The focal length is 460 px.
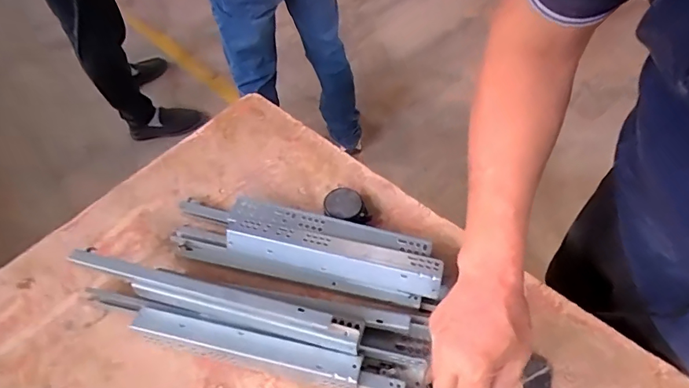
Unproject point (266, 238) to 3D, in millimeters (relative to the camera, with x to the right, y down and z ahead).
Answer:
(-99, 56, 573)

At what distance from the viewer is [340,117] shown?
1.594 metres

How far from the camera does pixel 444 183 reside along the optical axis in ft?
5.483

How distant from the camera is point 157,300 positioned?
1.811 ft

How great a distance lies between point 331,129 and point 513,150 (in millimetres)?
1228

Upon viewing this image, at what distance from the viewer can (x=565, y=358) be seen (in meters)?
0.527

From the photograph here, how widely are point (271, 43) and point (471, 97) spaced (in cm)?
97.9

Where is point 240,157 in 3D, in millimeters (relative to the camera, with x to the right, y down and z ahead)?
(-166, -58, 727)

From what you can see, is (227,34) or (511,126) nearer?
(511,126)

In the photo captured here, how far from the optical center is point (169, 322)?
53.3 centimetres

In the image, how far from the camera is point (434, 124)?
1774 mm

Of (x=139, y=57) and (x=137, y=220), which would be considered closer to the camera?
(x=137, y=220)

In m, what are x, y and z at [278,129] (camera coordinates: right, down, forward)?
(-0.110, -0.108, 0.765)

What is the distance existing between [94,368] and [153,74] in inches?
64.73

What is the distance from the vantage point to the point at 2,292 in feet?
1.970

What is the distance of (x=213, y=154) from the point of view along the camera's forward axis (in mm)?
721

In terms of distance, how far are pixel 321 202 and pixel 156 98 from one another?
5.329ft

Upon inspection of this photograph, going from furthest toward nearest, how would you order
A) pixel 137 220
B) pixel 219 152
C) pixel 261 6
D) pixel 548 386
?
pixel 261 6, pixel 219 152, pixel 137 220, pixel 548 386

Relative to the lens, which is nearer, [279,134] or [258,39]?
[279,134]

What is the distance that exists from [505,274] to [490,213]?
58 millimetres

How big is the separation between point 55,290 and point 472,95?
1.721m

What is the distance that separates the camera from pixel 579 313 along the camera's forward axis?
0.556 m

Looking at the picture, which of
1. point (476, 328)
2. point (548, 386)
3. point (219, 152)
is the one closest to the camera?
point (476, 328)
